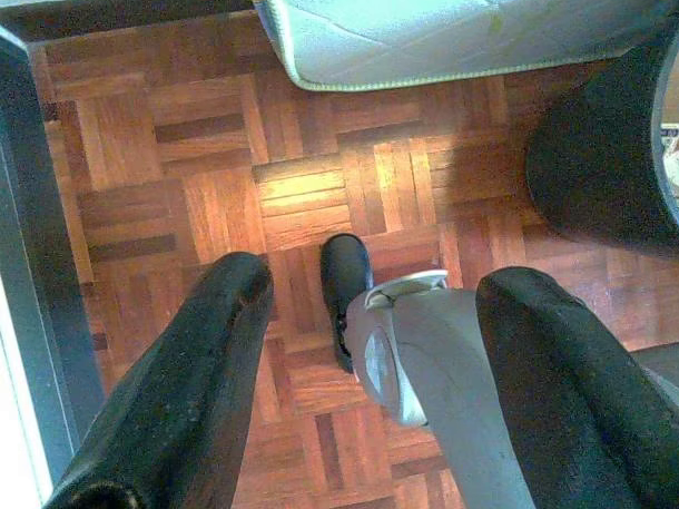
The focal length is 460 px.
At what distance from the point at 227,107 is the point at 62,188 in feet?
0.832

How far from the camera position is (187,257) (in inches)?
25.15

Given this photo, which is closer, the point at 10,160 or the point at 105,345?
the point at 10,160

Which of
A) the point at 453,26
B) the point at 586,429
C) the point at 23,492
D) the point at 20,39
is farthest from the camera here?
the point at 20,39

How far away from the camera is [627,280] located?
0.684 metres

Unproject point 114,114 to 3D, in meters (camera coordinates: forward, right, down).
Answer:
(0.617, -0.309, -0.192)

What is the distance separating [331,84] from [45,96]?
38.7 centimetres

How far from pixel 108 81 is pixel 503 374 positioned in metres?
0.677

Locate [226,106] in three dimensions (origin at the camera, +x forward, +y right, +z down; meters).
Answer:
(0.623, -0.157, -0.204)

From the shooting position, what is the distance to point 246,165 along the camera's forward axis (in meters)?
0.632

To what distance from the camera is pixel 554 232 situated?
2.192 feet

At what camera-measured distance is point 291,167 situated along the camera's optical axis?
2.086ft

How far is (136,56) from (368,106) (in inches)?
12.71

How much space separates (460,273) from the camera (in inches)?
26.09

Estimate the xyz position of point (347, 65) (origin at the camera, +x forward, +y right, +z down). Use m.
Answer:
(0.527, 0.009, -0.221)

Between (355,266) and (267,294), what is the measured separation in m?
0.522

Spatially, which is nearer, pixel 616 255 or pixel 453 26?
pixel 453 26

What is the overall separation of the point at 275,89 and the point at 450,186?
0.281 metres

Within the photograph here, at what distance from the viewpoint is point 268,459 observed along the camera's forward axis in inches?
26.36

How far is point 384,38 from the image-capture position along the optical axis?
0.458 meters

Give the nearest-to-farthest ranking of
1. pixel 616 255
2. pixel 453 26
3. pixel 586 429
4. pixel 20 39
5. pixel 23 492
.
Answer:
pixel 586 429 < pixel 453 26 < pixel 23 492 < pixel 20 39 < pixel 616 255

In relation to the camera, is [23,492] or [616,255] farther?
[616,255]

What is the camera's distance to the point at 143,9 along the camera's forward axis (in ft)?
1.895
